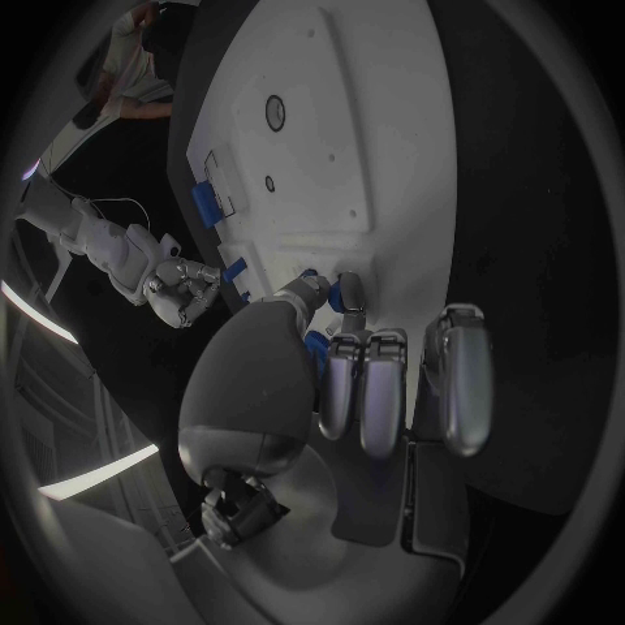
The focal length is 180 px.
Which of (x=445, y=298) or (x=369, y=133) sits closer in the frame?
(x=369, y=133)

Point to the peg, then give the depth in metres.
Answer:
(335, 300), 0.132 metres

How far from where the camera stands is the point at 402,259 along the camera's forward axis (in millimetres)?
105

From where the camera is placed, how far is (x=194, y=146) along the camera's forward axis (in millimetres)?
198

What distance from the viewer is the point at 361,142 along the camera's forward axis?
0.259 ft

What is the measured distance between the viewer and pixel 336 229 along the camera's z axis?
118mm

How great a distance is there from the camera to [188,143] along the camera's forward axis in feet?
0.73

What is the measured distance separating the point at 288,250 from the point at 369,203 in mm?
97

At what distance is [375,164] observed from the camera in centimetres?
8.4

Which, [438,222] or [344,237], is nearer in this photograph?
[438,222]

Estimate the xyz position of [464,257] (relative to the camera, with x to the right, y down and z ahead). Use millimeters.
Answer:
(88, -26, 79)

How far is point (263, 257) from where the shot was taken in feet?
0.75

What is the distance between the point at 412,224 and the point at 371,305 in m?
0.06

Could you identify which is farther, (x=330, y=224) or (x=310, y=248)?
(x=310, y=248)

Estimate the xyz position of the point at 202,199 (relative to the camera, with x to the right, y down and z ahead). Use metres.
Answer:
(-0.171, -0.138, 0.215)

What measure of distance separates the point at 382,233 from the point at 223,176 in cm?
17.5

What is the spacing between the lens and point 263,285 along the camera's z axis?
0.26m

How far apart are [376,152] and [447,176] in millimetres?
39
